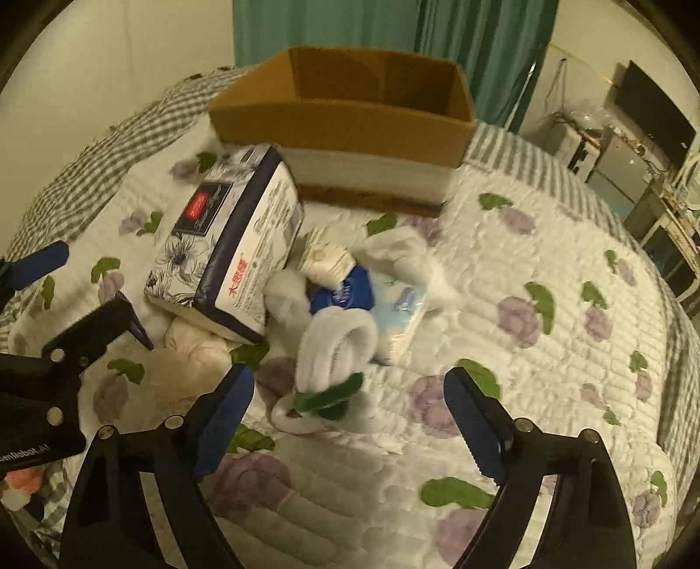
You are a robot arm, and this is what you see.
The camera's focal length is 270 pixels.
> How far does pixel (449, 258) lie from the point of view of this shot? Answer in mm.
~222 millimeters
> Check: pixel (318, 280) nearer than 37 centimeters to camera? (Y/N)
Y
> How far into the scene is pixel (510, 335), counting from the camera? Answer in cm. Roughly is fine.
~19 centimeters
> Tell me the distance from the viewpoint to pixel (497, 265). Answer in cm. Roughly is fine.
~22 centimeters
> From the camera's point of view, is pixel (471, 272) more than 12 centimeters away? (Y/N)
Y
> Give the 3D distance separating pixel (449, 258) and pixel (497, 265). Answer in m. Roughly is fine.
~0.05 meters
